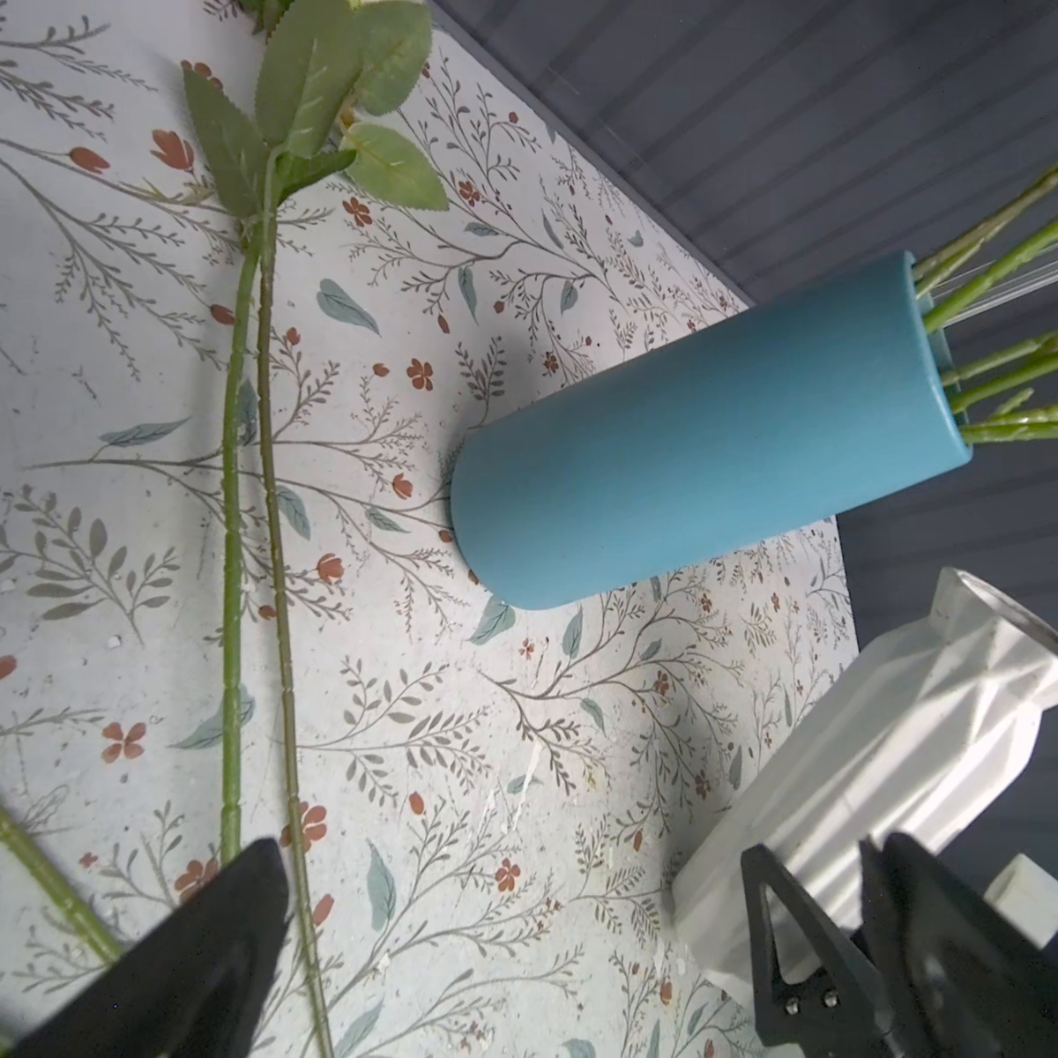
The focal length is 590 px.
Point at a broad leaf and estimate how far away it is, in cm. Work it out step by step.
Position in the image: (392, 170)
Edges: (382, 199), (411, 141)
Apparent span = sqrt((411 - 382)^2 + (199 - 141)^2) = 65 px
True span: about 3.2 cm
Distance from the camera = focal length * true span / apparent span = 590 * 3.2 / 65 = 29.0 cm
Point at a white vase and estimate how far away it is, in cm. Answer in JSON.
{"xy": [909, 747], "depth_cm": 27.3}
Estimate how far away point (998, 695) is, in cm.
25.9
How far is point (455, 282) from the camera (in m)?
0.34
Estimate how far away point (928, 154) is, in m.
0.55
